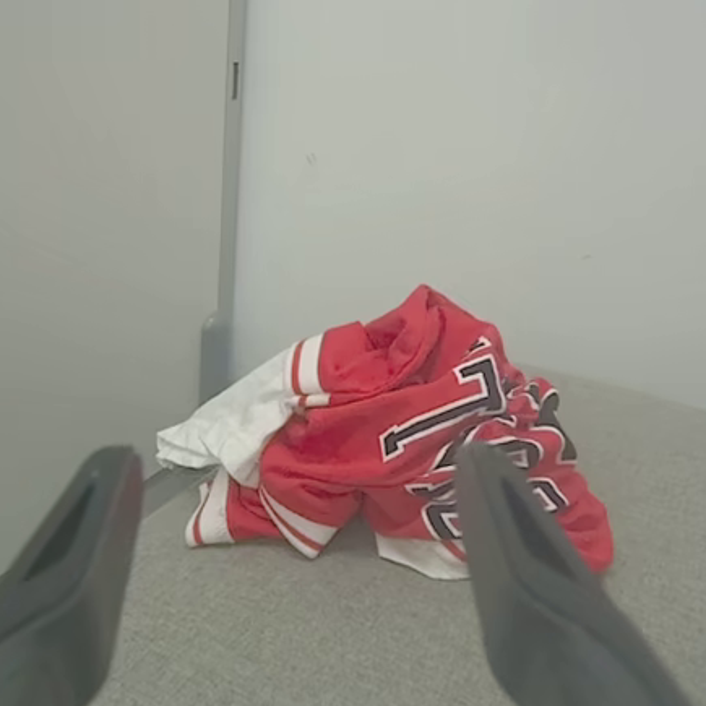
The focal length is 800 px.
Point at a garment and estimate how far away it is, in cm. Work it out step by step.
Location: (335, 432)
Opposite edges: (377, 320), (388, 559)
Apparent size = sqrt((388 - 377)**2 + (559 - 320)**2) = 239 px
Physical size ~ 10.7 cm
Depth = focal length * physical size / apparent size = 800 * 10.7 / 239 = 35.8 cm
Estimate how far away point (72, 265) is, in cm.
71.4
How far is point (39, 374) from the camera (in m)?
0.723
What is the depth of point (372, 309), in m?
0.840
